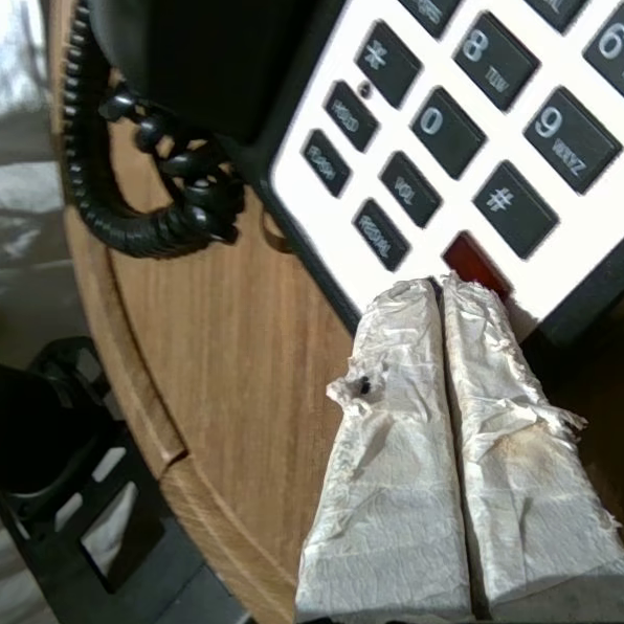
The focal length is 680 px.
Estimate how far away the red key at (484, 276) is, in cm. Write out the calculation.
Real span ≈ 1.5 cm
Endpoints: (451, 242), (507, 299)
Span in pixels = √((507 − 451)² + (299 − 242)²) = 80 px
Depth = focal length × real span ÷ span in pixels = 680 × 1.5 ÷ 80 = 12.8 cm
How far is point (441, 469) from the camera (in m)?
0.082
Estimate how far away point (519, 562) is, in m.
0.073
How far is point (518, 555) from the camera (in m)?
0.074
